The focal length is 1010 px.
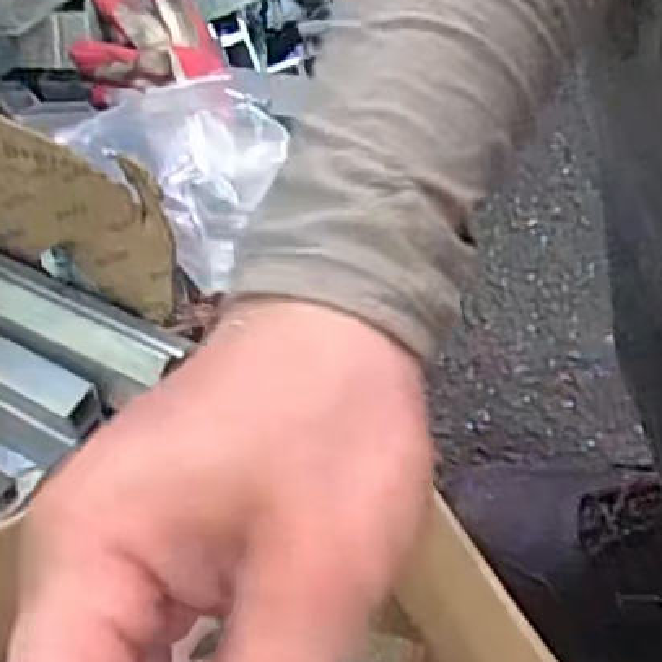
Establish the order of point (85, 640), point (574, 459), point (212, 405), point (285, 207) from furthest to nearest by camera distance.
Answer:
point (574, 459) > point (285, 207) > point (212, 405) > point (85, 640)

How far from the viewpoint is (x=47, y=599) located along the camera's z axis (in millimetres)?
190

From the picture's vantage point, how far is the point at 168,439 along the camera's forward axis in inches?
8.24

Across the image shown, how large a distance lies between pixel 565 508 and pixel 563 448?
0.099 meters

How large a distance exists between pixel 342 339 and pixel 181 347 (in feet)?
1.385

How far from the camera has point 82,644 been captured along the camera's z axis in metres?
0.189

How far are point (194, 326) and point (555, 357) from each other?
0.293m

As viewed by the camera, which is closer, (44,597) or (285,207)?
(44,597)

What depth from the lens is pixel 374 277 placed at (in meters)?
0.230

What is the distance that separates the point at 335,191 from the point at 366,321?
33 mm

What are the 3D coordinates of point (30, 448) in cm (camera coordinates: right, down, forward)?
(-21.5, 8.4, 71.1)

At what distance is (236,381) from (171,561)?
4.2cm

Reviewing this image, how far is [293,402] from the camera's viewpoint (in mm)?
214

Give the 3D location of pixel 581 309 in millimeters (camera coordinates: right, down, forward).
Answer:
(198, -17, 830)

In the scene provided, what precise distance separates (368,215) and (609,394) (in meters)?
0.581

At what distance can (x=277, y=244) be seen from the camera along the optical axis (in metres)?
0.240

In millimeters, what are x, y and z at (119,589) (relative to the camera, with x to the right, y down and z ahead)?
(-41, 50, 194)

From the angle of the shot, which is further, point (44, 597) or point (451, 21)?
point (451, 21)

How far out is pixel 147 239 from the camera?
618 millimetres

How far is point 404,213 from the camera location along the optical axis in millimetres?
236

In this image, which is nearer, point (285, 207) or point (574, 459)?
point (285, 207)

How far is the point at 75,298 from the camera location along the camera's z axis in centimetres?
66.1

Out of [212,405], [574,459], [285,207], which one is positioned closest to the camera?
[212,405]
